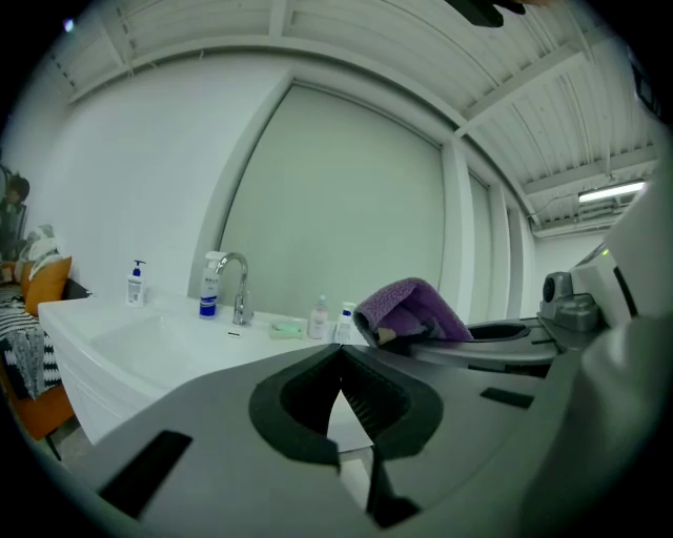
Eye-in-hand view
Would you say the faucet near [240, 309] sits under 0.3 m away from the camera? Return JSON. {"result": false}
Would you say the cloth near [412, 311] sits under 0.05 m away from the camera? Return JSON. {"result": false}
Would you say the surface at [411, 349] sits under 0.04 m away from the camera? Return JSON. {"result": false}
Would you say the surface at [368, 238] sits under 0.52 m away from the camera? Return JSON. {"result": false}
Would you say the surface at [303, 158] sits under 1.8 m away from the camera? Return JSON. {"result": true}
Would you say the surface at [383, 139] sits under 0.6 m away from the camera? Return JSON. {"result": false}
